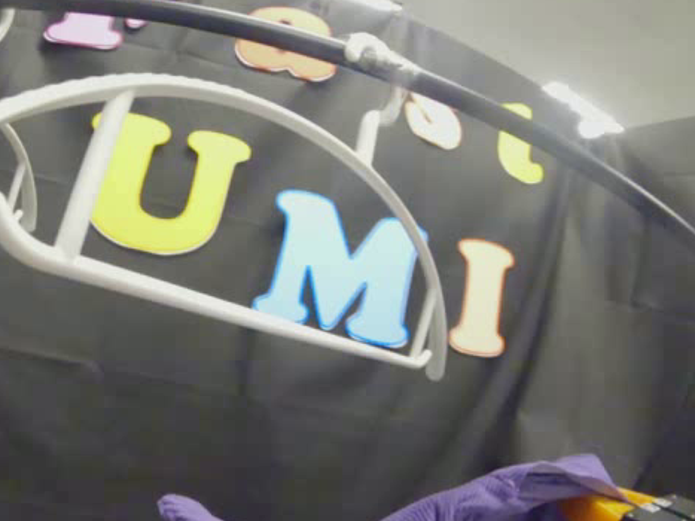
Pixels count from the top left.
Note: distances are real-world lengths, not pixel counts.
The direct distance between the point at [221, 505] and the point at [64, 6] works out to 0.99m.
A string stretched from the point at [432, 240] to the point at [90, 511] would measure 1.01m.
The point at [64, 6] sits 0.20m from the camera.
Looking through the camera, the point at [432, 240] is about 1.13m away.
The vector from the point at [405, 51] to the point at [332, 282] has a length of 0.75m.
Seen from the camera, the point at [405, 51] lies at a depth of 1.19m.
